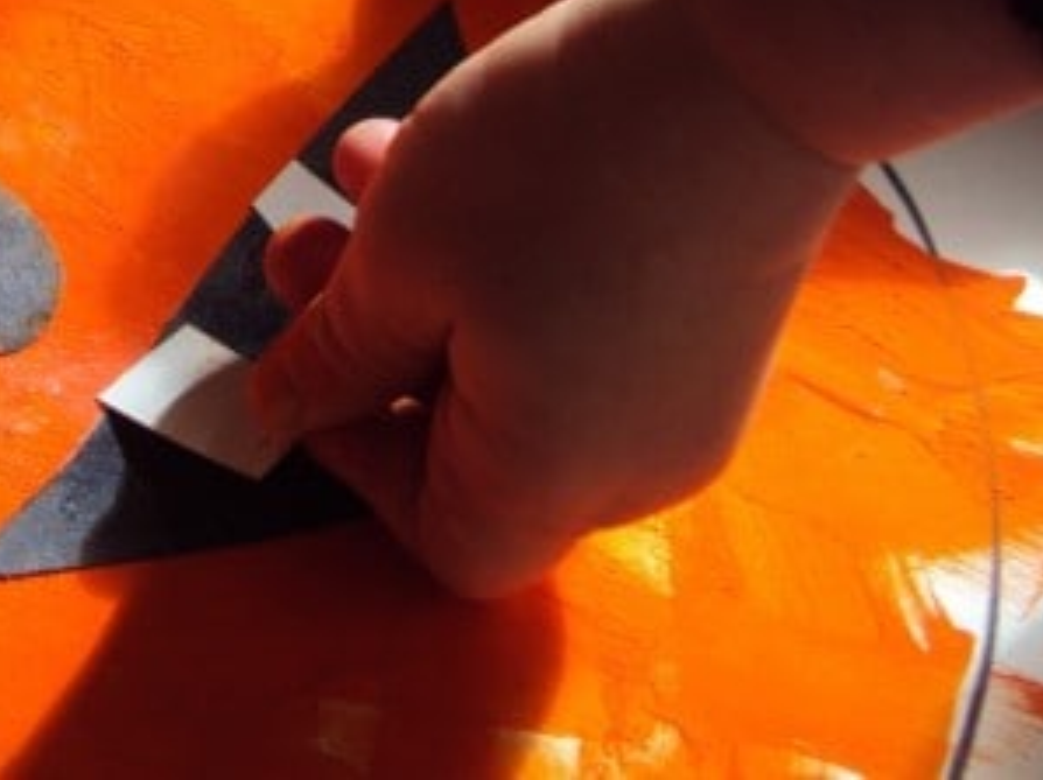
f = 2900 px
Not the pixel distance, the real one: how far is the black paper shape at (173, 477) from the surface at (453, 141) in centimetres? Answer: The distance is about 9.8 cm.
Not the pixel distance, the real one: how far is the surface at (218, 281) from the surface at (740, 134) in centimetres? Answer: The distance is about 13.6 cm.
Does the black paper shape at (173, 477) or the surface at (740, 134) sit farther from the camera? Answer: I'd go with the black paper shape at (173, 477).
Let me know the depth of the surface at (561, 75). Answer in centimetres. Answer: Close to 40.8 cm.
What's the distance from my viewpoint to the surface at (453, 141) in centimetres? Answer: Around 42.1 cm.
